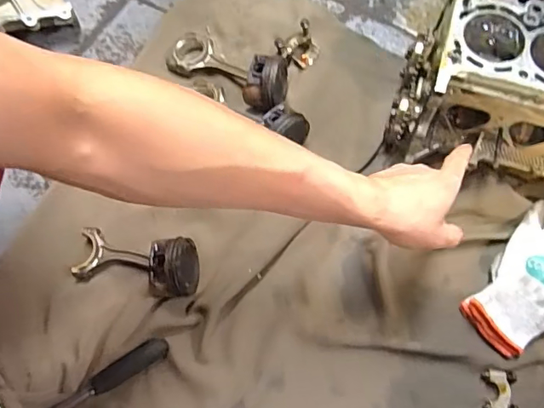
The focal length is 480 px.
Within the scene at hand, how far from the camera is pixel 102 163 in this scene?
321 millimetres

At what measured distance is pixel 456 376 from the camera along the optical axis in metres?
0.543

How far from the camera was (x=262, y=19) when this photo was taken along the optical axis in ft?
2.391

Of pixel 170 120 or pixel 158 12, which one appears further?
pixel 158 12

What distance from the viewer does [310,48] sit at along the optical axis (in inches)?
27.76

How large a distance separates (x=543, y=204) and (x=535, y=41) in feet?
0.657

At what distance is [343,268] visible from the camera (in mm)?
600

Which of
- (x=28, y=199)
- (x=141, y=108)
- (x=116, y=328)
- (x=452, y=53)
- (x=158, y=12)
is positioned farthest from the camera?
(x=158, y=12)

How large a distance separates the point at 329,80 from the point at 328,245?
0.237m

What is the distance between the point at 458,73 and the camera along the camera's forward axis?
1.643 feet

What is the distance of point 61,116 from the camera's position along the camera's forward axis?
288 mm

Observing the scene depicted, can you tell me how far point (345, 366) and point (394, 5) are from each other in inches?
21.38

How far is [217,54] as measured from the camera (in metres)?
0.709

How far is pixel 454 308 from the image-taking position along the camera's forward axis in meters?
0.582

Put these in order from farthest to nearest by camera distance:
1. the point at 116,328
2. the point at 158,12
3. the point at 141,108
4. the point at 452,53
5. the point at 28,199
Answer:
1. the point at 158,12
2. the point at 28,199
3. the point at 116,328
4. the point at 452,53
5. the point at 141,108

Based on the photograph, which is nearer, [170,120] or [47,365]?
[170,120]

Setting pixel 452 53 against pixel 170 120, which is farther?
pixel 452 53

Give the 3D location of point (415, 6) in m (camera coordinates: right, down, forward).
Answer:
(0.222, -0.302, 0.745)

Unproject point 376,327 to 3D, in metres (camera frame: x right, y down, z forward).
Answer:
(0.128, 0.151, 0.572)

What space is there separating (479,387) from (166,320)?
14.76 inches

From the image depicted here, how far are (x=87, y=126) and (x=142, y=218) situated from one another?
331mm

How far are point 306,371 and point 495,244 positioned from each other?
0.287 meters

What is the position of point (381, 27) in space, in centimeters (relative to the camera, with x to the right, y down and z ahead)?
(16.7, -26.4, 73.1)
